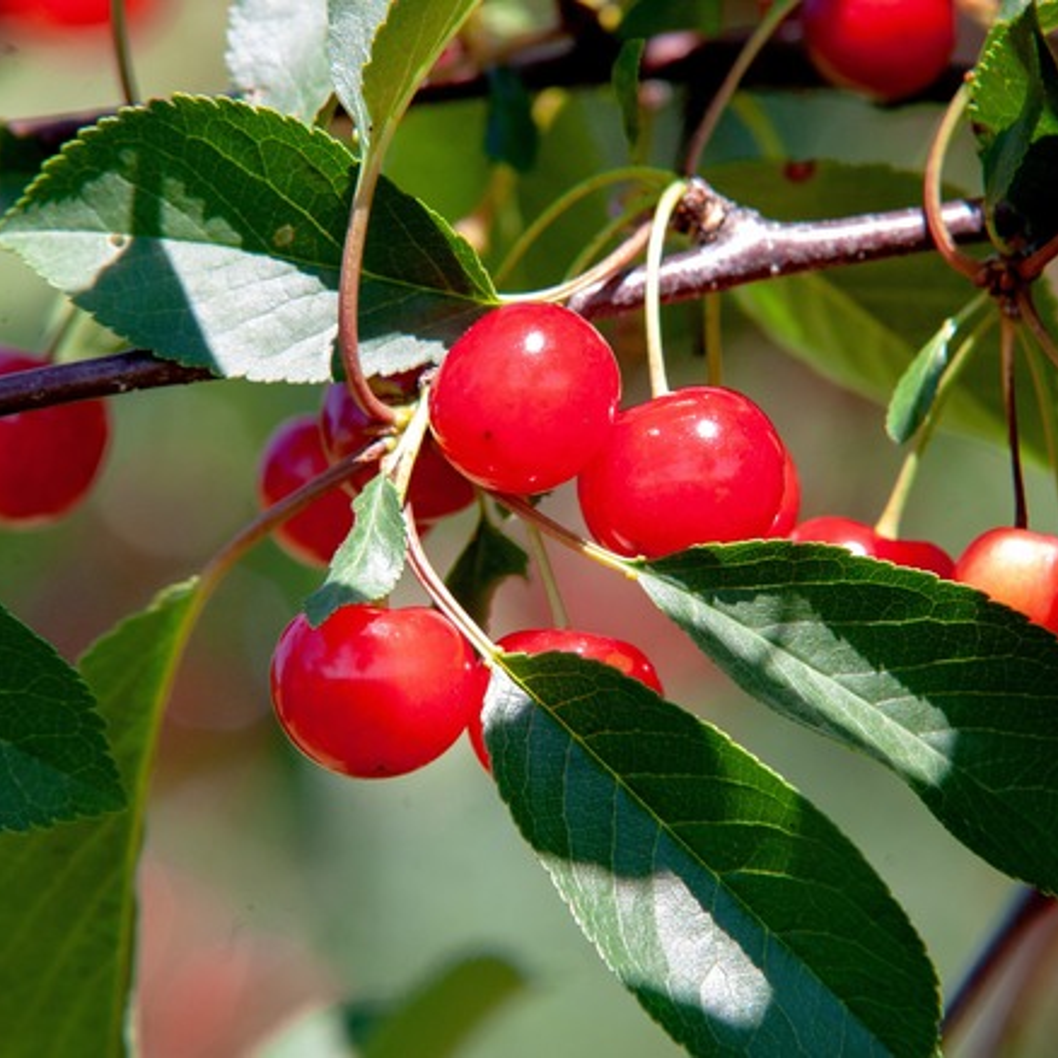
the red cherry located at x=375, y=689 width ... 0.018 m.
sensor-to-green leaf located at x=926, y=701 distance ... 0.222 m.
